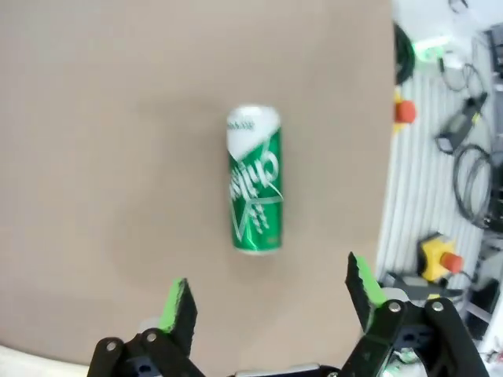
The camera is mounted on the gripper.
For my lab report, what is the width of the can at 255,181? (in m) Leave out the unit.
0.049
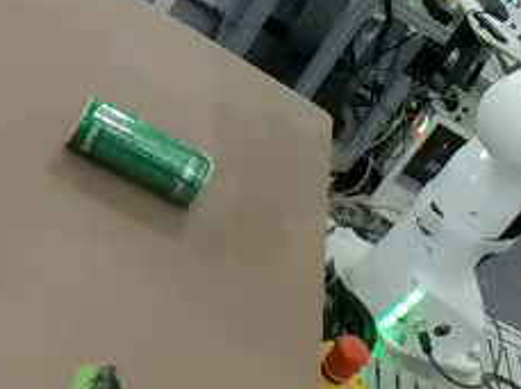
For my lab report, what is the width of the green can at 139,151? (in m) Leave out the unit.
0.055
